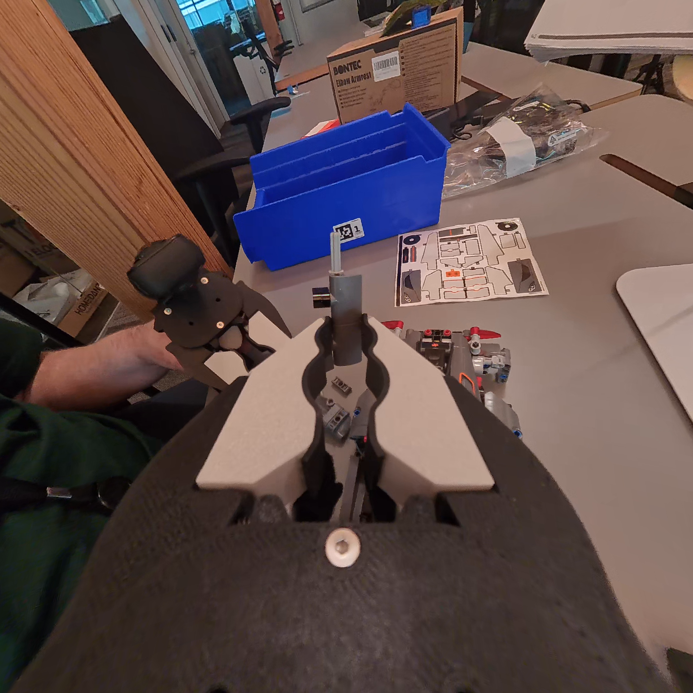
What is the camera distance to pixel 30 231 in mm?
2058

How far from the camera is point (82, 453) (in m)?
0.258

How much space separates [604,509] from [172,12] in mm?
6371

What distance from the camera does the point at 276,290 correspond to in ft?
1.406

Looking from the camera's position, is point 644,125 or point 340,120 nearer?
point 644,125

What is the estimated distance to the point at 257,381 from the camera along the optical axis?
0.299 feet

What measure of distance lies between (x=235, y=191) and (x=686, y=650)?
149.3 centimetres

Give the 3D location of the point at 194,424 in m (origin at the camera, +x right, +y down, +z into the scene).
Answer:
(-0.040, 0.021, 0.076)

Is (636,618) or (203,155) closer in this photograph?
(636,618)

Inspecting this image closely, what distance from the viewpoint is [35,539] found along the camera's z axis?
196 mm

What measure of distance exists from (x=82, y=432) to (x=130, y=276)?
0.202 m

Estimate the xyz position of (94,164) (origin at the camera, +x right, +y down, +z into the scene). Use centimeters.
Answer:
(-37.0, -26.8, 42.7)

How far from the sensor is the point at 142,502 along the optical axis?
59 millimetres

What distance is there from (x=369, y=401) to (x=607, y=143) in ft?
1.832

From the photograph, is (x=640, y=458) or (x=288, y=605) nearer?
(x=288, y=605)

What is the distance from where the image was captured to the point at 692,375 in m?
0.222

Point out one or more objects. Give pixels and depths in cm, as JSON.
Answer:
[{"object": "blue bin", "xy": [345, 195], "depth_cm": 36.8}, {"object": "plastic bag", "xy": [525, 146], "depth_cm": 41.2}, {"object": "black pin", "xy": [321, 297], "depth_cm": 14.0}, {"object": "cardboard box", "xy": [397, 75], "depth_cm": 64.8}, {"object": "light grey axle", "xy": [334, 251], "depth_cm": 14.0}, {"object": "sticker sheet", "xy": [469, 262], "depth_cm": 36.2}]

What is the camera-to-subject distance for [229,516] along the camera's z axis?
0.187ft
